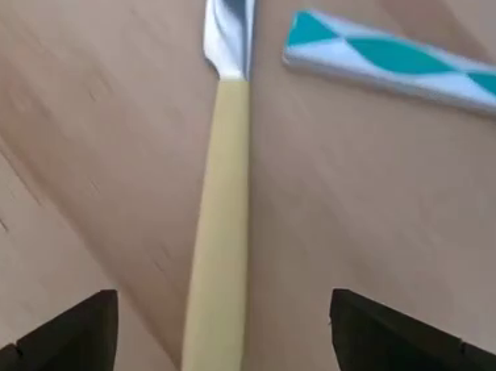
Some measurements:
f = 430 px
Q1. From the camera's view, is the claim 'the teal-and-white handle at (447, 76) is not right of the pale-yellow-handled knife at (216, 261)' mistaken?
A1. Yes.

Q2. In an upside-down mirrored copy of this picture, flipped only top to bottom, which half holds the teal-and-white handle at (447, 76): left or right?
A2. Right.

